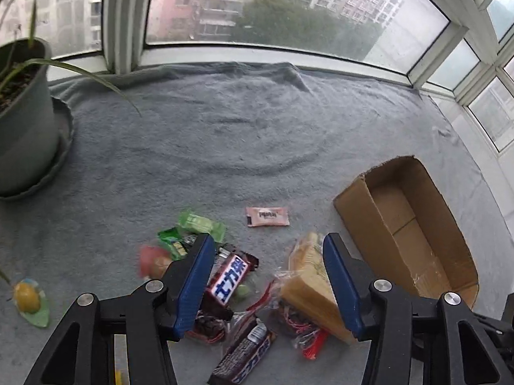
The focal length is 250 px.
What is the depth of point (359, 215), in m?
0.28
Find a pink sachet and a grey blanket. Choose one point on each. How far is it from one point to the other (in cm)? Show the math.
Pink sachet: at (259, 216), depth: about 26.7 cm
Grey blanket: at (219, 140), depth: about 30.7 cm
Offset across the image: about 10.3 cm
Depth offset = 30.7 - 26.7 = 4.0 cm
Distance = sqrt(offset across the image^2 + depth offset^2) = sqrt(10.3^2 + 4.0^2) = 11.0 cm
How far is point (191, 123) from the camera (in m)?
0.31
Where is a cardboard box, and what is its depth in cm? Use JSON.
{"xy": [402, 227], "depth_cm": 34.1}
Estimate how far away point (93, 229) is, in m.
0.19
